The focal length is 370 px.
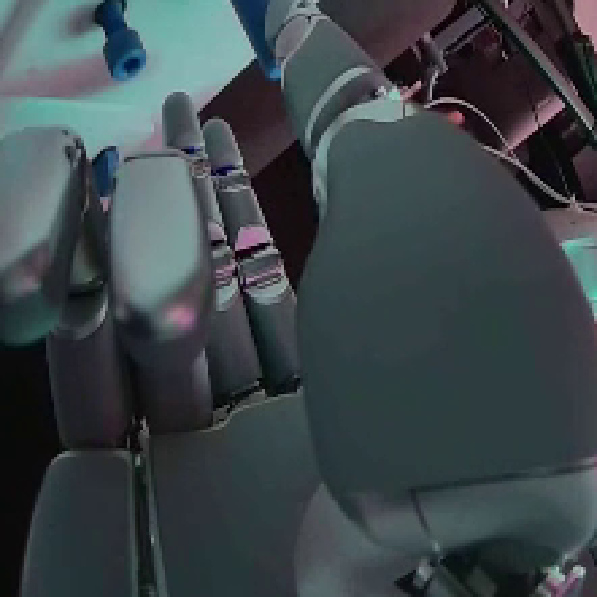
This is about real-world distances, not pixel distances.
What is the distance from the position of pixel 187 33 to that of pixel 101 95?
1.83 inches

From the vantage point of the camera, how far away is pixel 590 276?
0.358 m

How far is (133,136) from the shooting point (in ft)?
0.650

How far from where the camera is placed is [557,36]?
1.687ft

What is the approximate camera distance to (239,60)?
20.8 centimetres

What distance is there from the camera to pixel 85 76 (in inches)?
4.79

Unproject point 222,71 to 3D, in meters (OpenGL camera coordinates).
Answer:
(-0.050, 0.112, -0.206)

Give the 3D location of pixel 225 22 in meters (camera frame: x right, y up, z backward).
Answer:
(-0.039, 0.108, -0.156)

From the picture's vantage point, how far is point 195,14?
13.4 centimetres

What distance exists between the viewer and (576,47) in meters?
0.450

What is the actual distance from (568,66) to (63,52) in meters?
0.793

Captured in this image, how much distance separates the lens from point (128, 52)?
0.096 m

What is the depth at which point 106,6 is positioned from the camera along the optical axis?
0.308 feet

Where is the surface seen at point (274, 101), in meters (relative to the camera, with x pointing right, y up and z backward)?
(-0.027, 0.162, -0.350)
